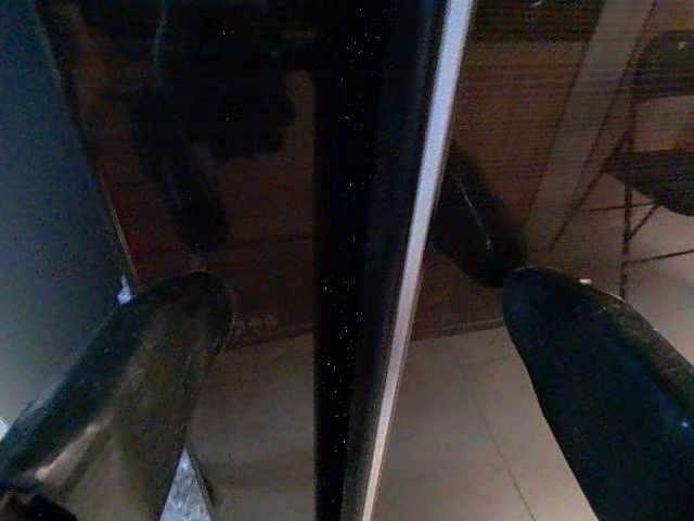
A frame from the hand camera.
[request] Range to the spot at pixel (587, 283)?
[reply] 3.3 inches
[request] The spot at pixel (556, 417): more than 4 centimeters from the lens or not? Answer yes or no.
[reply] Yes
